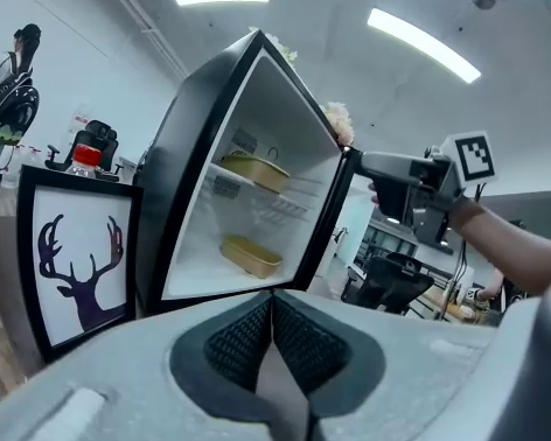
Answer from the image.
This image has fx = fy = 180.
foreground pick, the surface at column 328, row 131 vs the surface at column 358, row 127: the surface at column 328, row 131
the surface at column 361, row 187 or the surface at column 238, row 198 in front: the surface at column 238, row 198
the surface at column 227, row 295 depth estimate: 0.34 m
dist the surface at column 263, row 141 to the surface at column 328, row 131: 0.22 m
the surface at column 263, row 141 range from camera: 0.53 m
the surface at column 358, row 127 / the surface at column 361, row 187 distance: 1.69 m
sensor-to-surface at column 169, row 68 distance: 2.38 m
